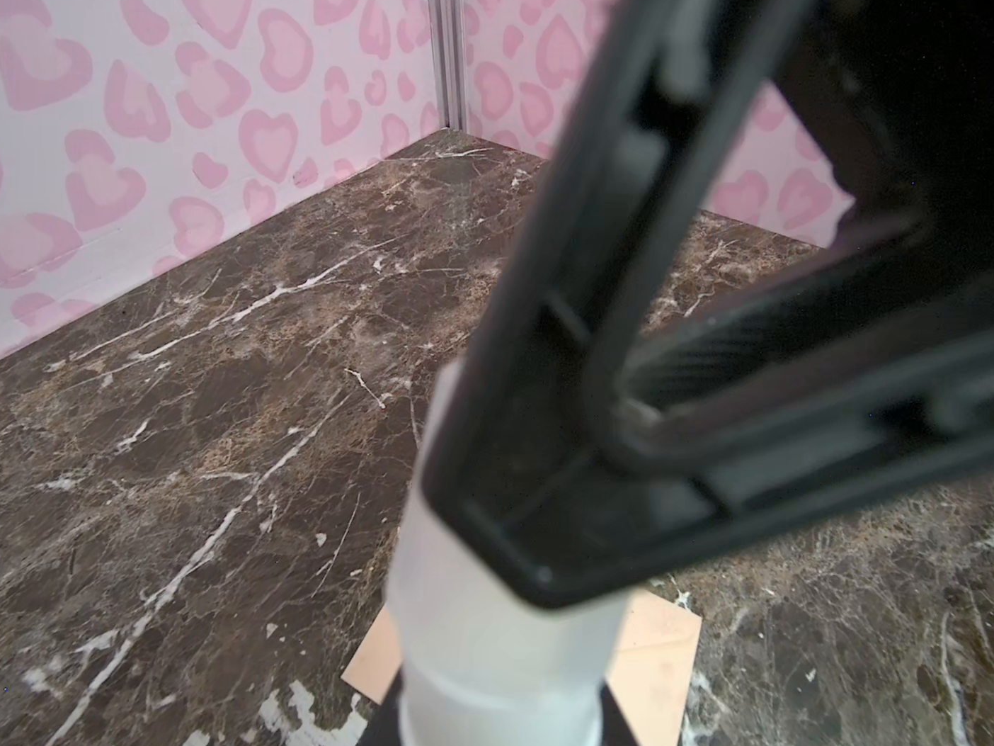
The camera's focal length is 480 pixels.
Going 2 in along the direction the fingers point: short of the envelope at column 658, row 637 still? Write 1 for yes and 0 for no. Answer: 1
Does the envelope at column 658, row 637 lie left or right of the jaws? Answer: Right.
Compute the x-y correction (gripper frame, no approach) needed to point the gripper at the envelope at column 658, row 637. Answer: 3.5 in to the right and 5.4 in down.
